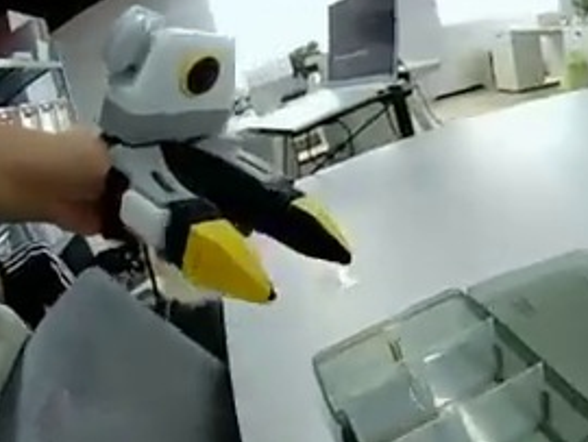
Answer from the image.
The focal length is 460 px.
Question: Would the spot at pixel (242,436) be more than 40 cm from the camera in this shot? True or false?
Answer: false

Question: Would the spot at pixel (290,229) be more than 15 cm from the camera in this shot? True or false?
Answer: true

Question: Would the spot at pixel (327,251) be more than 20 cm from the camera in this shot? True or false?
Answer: true

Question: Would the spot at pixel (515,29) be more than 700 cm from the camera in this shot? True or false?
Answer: false

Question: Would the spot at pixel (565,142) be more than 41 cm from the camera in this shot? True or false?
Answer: true

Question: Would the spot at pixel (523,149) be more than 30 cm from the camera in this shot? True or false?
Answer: true

